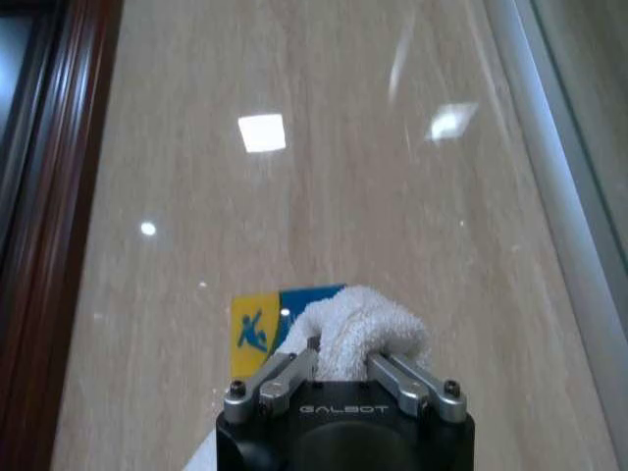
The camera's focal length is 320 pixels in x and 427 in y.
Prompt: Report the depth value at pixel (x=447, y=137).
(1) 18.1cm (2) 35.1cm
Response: 2

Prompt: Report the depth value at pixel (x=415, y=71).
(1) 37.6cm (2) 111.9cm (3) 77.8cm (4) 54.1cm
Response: 1

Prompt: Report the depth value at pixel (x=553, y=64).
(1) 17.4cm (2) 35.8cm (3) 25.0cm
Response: 2

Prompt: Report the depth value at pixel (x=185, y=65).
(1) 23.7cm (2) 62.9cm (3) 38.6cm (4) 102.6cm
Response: 3

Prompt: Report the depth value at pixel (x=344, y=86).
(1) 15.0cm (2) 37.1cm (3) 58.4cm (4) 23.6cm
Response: 2

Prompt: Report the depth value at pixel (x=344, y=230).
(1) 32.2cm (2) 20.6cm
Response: 1

